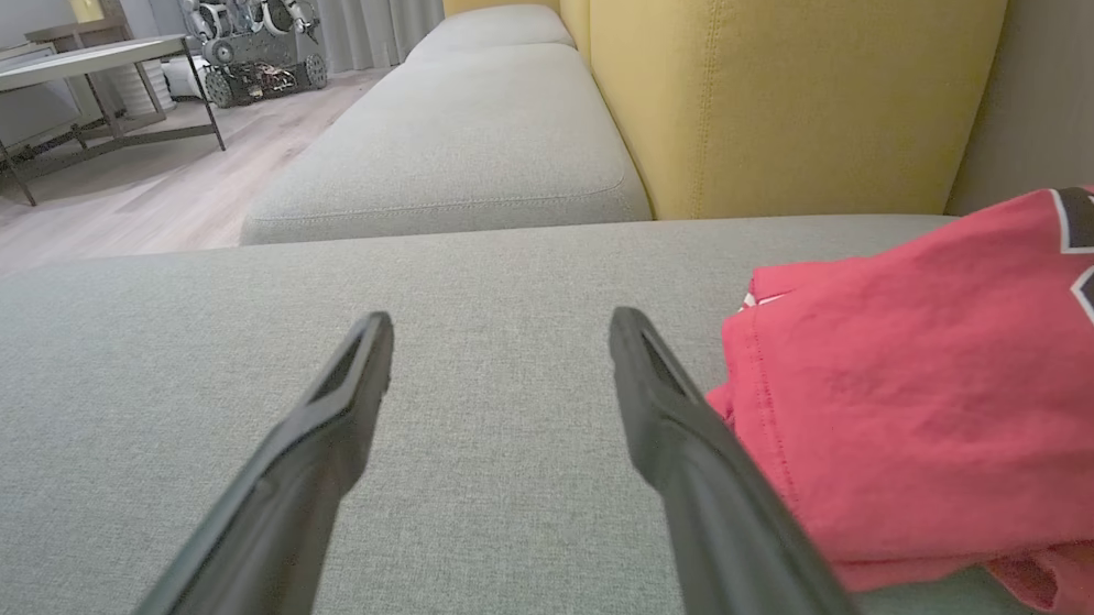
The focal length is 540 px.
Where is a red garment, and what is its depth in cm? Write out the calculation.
Pixel: (955, 372)
Opposite edges: (952, 223), (952, 573)
Apparent size = 573 - 223 = 350 px
Real size ~ 14.1 cm
Distance = focal length * real size / apparent size = 540 * 14.1 / 350 = 21.8 cm
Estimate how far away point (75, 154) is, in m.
2.35
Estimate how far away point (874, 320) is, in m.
0.23
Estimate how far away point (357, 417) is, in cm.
8.4
